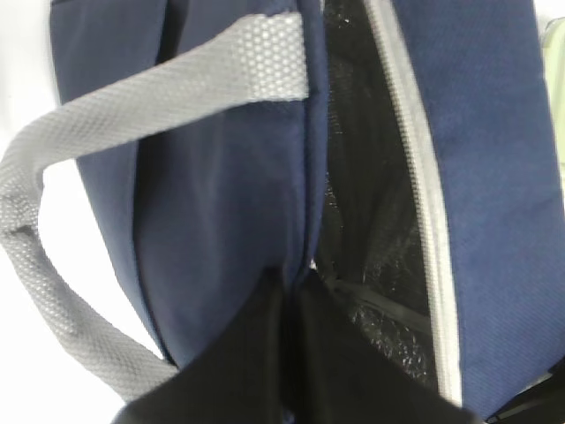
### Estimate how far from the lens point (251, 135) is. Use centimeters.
~11.6 cm

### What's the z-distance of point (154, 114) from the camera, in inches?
~4.5 in

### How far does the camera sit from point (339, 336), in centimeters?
~8.4 cm

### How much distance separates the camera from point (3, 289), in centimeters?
~26.0 cm

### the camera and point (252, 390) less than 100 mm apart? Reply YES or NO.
YES

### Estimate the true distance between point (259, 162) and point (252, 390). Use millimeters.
~64 mm

